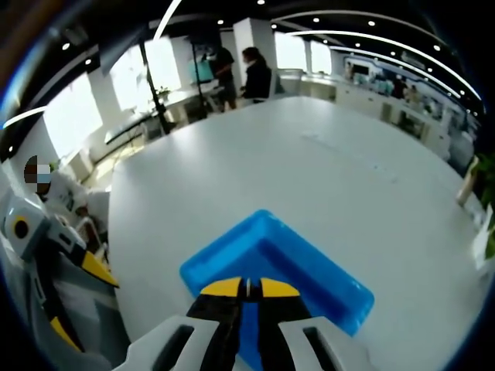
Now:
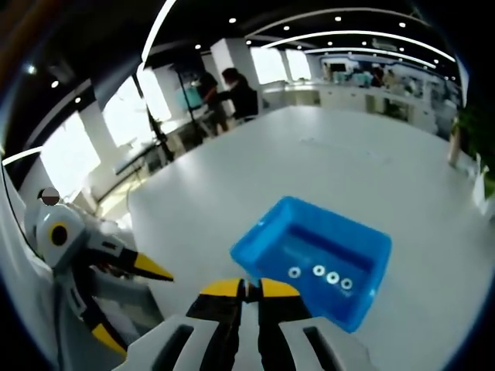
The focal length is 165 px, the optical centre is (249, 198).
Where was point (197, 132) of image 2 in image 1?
[202, 106]
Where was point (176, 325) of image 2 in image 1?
on the gripper
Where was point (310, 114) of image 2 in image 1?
[322, 109]
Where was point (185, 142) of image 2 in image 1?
[190, 114]
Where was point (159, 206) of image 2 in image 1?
[138, 185]
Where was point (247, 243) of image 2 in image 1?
[202, 260]
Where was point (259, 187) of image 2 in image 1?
[242, 183]
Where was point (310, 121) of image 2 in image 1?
[320, 117]
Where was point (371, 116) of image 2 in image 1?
[385, 125]
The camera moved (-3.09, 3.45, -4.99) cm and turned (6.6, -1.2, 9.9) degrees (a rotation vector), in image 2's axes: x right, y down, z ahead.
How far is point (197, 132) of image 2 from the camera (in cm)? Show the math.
Same point in image 1: (202, 106)
Lens distortion: too large to triangulate
Depth by eye ≈ 178.8 cm
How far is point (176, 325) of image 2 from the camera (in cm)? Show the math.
Same point in image 1: it moves with the camera, so can't triangulate
Depth by eye ≈ 4.6 cm
